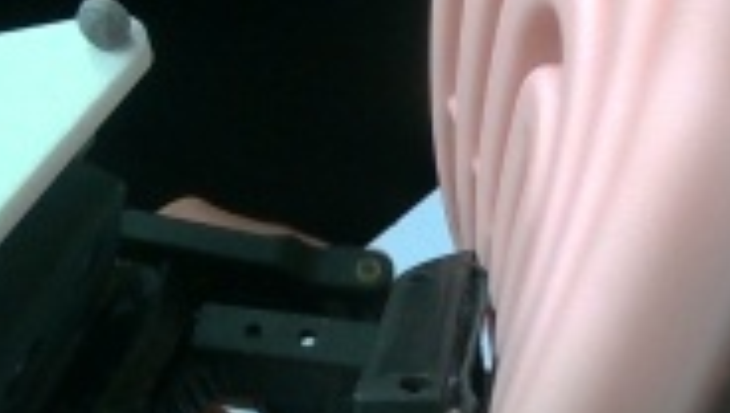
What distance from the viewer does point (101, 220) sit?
0.492ft

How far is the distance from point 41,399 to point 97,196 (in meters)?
0.035

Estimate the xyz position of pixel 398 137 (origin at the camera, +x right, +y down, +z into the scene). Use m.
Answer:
(0.054, -0.098, 1.258)

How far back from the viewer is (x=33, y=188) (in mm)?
115

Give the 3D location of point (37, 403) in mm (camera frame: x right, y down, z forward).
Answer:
(-53, 33, 151)

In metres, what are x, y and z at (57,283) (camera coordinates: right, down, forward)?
(-0.047, 0.013, 0.145)

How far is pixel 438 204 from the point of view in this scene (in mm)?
544

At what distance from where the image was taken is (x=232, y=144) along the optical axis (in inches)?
46.19

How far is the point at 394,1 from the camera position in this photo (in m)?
1.198

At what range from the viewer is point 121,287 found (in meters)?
0.166

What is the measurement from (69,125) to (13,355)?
1.70 inches

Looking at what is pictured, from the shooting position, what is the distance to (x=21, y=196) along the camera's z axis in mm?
113

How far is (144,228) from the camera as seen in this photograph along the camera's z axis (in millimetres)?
173

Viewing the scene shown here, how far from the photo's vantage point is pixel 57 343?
151 mm
